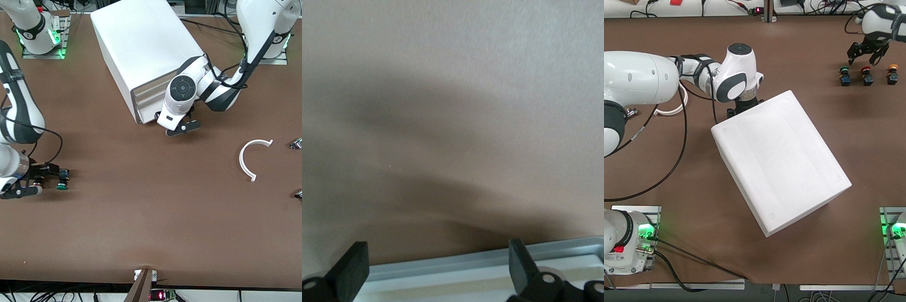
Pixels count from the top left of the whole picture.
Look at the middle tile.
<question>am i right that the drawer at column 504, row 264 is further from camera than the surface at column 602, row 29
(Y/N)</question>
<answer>Y</answer>
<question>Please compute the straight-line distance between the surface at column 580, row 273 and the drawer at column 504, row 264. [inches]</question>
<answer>~2.2 inches</answer>
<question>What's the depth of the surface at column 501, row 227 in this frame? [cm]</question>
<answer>~21.0 centimetres</answer>
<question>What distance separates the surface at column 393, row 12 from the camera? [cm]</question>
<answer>~16.2 centimetres</answer>
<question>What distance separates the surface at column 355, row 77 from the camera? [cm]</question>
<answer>~17.8 centimetres</answer>
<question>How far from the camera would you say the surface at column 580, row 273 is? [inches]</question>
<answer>~7.0 inches</answer>
